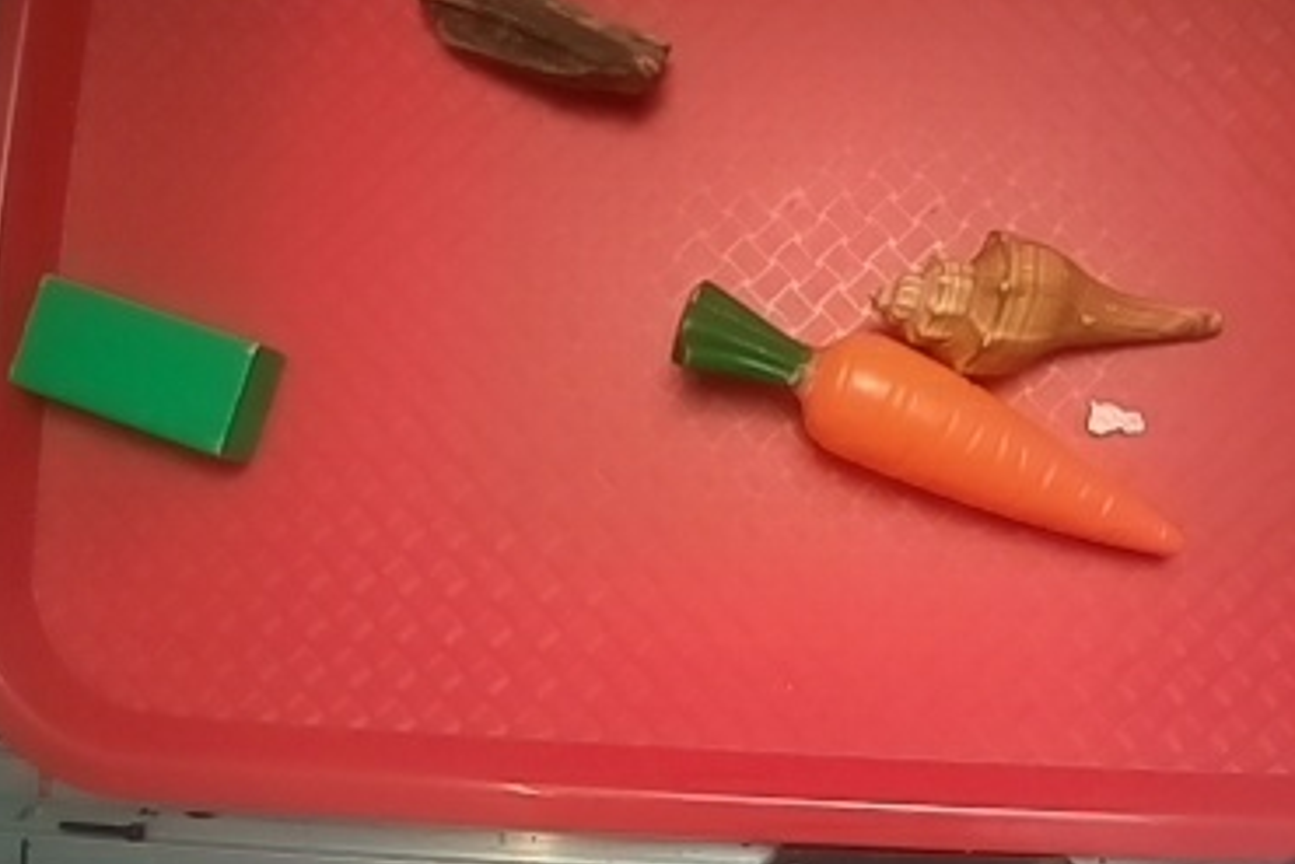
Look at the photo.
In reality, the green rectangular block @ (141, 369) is 3.1 cm wide.
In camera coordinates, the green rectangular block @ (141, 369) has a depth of 28.6 cm.
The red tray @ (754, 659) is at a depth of 28.9 cm.
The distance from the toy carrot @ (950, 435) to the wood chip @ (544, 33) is 14.5 cm.
